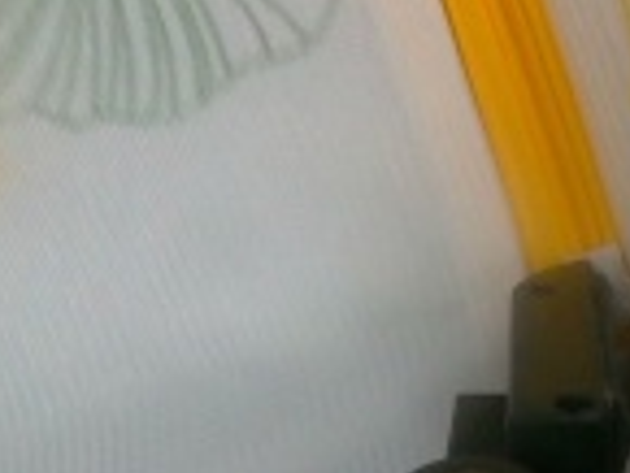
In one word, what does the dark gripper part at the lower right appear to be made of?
Plastic

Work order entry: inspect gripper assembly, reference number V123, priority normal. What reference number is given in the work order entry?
The reference number is V123.

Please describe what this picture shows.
The picture shows a blurry close-up of a pale, finely textured surface with a light green ridged motif at the top, a bright yellow-orange strip at the upper right, and a dark gripper part at the lower right.

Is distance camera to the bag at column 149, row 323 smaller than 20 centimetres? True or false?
true

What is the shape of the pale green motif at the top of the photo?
It is fan-shaped, with ridges that spread out toward a scalloped edge.

